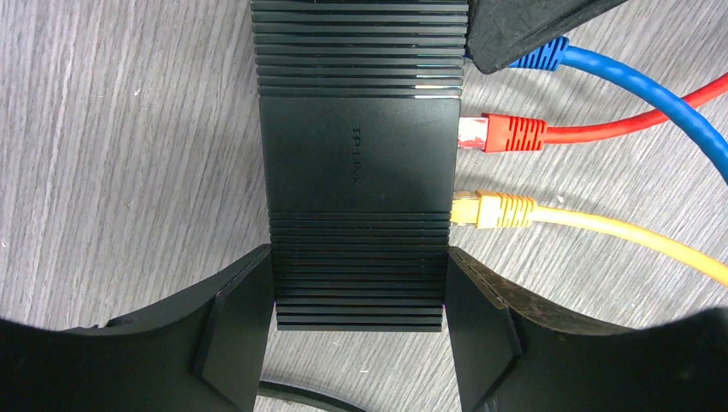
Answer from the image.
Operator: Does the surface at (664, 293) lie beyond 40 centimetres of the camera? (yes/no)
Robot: no
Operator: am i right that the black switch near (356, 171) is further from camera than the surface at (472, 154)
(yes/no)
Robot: no
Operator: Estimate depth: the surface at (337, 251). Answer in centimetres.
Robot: approximately 13.3 centimetres
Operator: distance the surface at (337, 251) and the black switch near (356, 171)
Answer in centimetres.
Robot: approximately 3.0 centimetres
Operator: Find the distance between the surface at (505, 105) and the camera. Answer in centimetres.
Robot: approximately 15.3 centimetres
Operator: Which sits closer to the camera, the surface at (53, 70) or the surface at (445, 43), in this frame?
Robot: the surface at (445, 43)
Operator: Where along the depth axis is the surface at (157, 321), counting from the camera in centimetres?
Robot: approximately 7.1 centimetres
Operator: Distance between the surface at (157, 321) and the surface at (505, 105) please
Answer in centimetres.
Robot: approximately 14.3 centimetres
